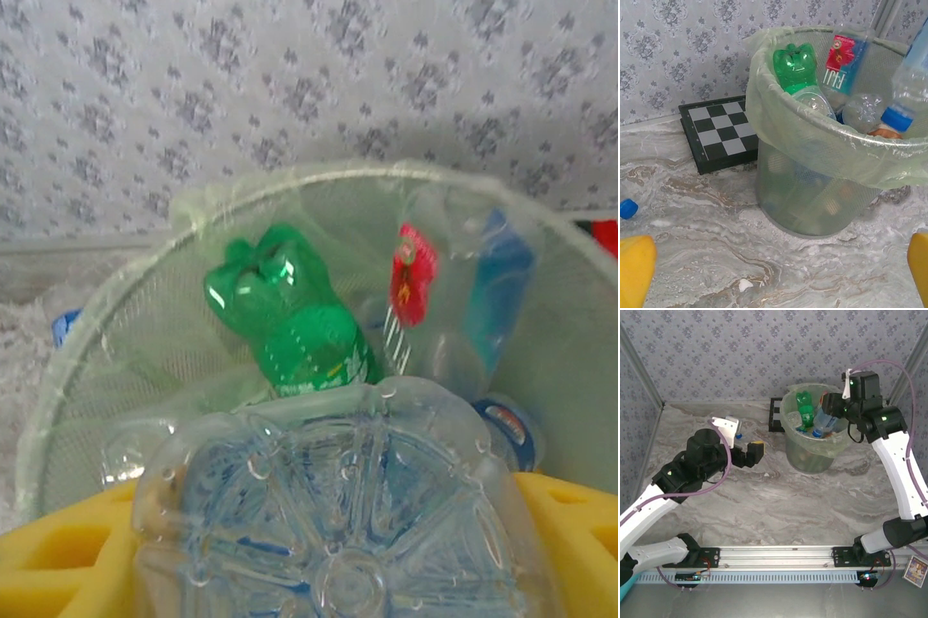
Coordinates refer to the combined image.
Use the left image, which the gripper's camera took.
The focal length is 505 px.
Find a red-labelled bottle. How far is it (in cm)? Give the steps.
Location: (415, 275)
Opposite edges: (392, 273), (517, 312)
Size in the image = √((517 - 392)² + (312 - 273)²) = 131 px
Actual size ≈ 5.9 cm
Distance from the camera = focal length · actual size / size in the image = 505 · 5.9 / 131 = 22.7 cm
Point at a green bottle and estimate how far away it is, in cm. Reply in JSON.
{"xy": [288, 316], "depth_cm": 25.4}
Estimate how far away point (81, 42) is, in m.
0.45
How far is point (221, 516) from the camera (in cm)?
7.4
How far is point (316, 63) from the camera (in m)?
0.45
